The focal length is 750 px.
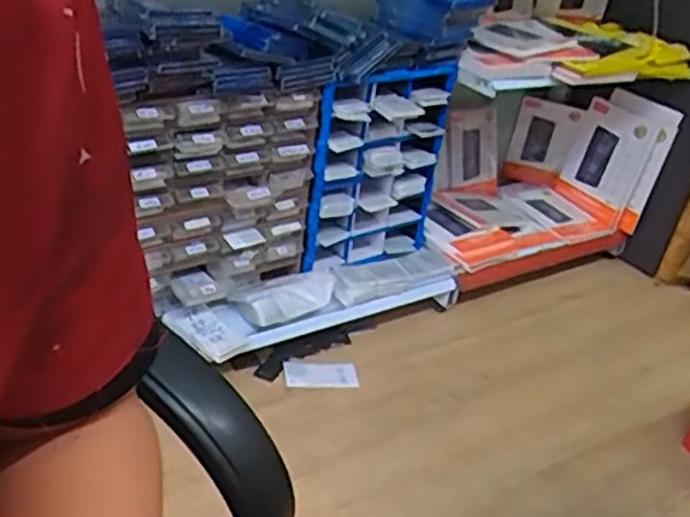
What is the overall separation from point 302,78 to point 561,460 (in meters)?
0.898

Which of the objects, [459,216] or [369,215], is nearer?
[369,215]

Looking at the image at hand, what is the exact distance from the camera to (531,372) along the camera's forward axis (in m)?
1.707

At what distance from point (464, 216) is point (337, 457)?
2.592ft

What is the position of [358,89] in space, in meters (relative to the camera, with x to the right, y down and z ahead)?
(0.028, -0.351, 1.568)

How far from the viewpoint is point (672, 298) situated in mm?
1931

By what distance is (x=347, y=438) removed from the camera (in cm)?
144.0

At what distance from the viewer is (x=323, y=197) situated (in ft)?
5.339

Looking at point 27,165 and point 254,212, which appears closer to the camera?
point 27,165

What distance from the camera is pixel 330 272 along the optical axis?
5.413ft

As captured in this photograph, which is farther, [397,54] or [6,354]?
[397,54]

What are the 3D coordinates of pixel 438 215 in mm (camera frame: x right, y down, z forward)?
(242, -112, 1944)

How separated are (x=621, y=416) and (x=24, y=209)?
5.061ft

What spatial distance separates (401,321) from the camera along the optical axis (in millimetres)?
1867

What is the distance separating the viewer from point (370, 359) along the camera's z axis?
166.3 cm

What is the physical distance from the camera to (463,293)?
183.7cm

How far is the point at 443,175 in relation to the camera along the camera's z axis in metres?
2.157

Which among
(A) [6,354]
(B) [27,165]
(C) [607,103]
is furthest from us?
(C) [607,103]

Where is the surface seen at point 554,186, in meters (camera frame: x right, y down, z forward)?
(0.635, -0.219, 2.299)

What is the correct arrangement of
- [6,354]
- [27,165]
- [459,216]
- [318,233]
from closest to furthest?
[27,165] < [6,354] < [318,233] < [459,216]

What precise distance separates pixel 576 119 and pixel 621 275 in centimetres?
54.7

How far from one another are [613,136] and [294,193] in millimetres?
1089

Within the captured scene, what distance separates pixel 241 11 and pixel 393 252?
0.676 m
